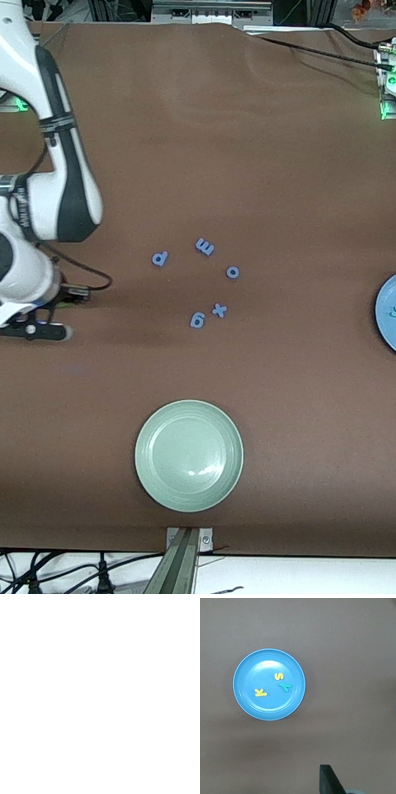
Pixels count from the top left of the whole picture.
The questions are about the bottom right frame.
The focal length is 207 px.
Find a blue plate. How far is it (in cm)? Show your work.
Location: (255, 705)
Edge pixels: (232, 681), (305, 687)
Apparent span = sqrt((305 - 232)**2 + (687 - 681)**2) = 73 px
True span ~ 19.9 cm
Distance from the camera = focal length * true span / apparent span = 207 * 19.9 / 73 = 56.4 cm
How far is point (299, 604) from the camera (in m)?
0.567
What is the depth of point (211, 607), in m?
0.566
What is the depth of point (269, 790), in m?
0.625
